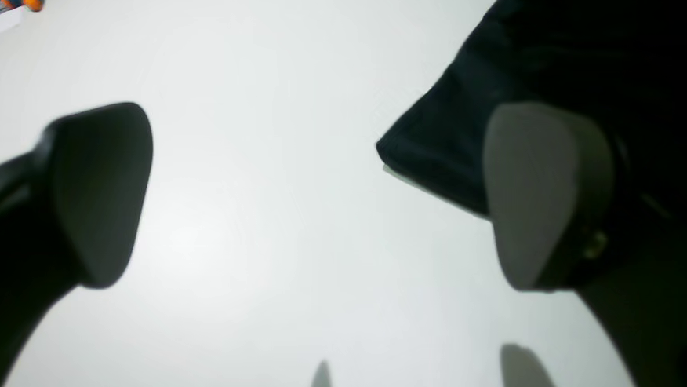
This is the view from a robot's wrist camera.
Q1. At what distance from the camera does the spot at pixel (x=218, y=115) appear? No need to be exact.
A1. Approx. 0.34 m.

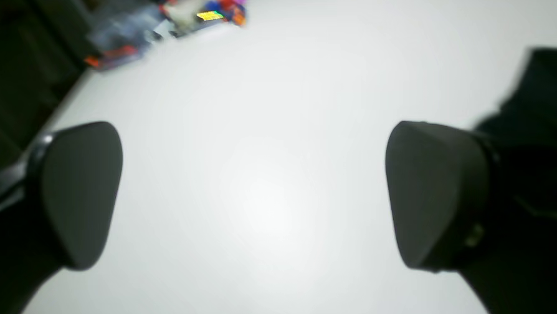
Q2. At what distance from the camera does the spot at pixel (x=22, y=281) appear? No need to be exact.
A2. Approx. 0.06 m.

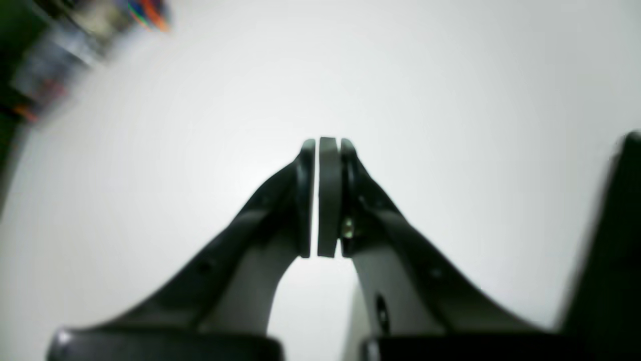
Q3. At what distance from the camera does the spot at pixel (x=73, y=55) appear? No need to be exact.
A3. Approx. 0.51 m.

